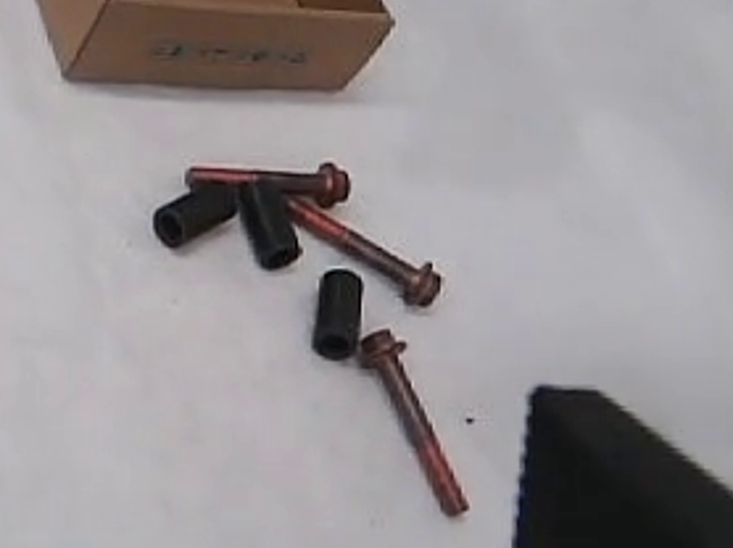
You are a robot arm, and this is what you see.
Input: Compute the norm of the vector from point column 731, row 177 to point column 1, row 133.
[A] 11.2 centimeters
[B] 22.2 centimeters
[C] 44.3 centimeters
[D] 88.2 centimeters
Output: C
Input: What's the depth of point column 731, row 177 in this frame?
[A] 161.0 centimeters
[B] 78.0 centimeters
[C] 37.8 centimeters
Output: B
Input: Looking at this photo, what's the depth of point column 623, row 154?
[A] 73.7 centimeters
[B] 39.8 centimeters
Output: A
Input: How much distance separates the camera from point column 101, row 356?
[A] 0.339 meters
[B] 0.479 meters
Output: B
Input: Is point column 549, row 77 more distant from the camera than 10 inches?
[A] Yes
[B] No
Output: A
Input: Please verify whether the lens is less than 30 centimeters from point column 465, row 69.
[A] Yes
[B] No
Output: B
